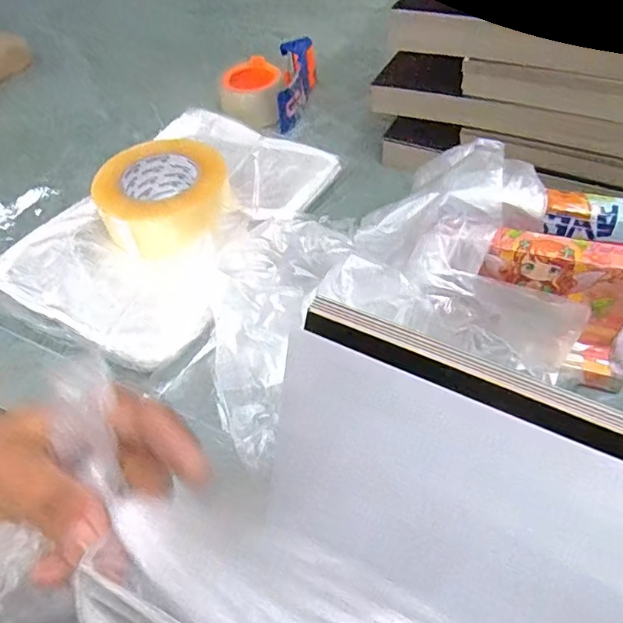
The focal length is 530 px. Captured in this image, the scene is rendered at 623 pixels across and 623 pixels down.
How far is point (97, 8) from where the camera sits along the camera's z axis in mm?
1074

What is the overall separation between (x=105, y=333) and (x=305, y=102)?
1.512ft

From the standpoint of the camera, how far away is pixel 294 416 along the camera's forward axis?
254mm

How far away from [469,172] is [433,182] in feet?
0.099

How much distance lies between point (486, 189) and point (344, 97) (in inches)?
16.15

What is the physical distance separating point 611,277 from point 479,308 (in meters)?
0.090

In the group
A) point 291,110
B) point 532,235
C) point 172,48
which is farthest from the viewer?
point 172,48

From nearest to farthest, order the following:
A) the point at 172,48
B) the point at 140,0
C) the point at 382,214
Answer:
the point at 382,214 < the point at 172,48 < the point at 140,0

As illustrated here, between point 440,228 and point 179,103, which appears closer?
point 440,228

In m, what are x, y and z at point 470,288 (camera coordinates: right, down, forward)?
(0.115, -0.016, 0.383)

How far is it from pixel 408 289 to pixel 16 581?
0.287m

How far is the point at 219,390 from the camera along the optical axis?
0.446m

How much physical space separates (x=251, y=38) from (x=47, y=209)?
0.512m

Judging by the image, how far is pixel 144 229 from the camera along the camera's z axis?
0.513 metres

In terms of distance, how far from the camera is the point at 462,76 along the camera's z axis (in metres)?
0.542

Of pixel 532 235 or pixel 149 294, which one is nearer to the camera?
pixel 532 235

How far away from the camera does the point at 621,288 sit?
1.222 feet

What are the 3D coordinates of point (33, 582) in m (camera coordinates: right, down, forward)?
(-0.123, 0.120, 0.233)

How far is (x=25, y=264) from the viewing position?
0.520m

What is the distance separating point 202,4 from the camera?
102.1cm

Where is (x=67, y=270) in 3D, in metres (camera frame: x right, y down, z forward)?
(-0.239, -0.040, 0.517)

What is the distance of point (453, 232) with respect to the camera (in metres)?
0.393

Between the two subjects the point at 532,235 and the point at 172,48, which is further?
the point at 172,48
